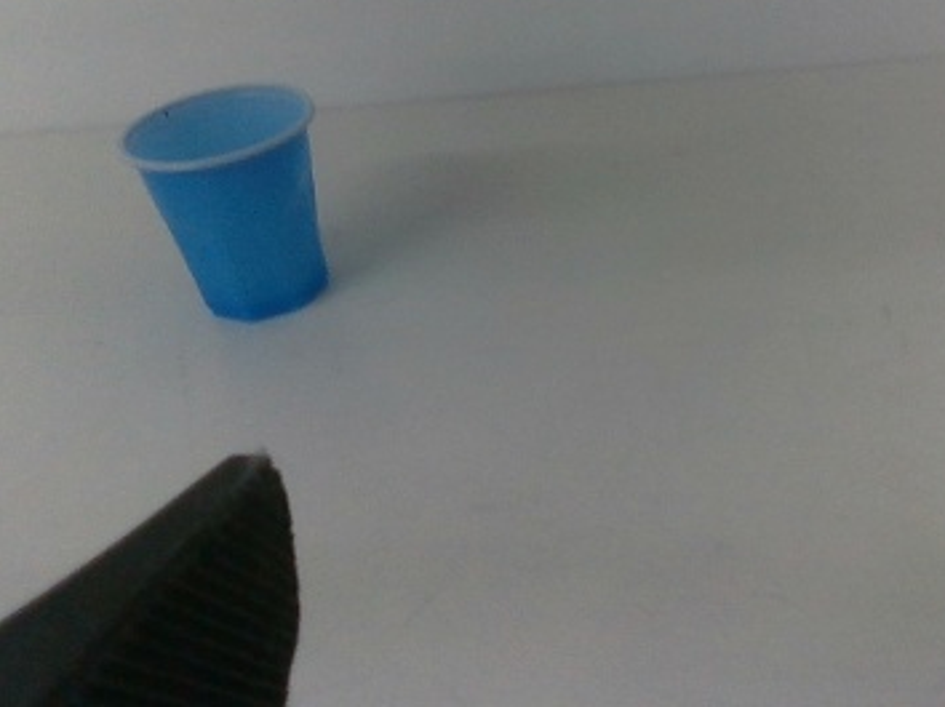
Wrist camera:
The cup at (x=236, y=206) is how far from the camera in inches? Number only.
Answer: 17.4
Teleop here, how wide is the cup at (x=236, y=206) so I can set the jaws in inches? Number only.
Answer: 2.3
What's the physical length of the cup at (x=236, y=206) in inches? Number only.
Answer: 3.6
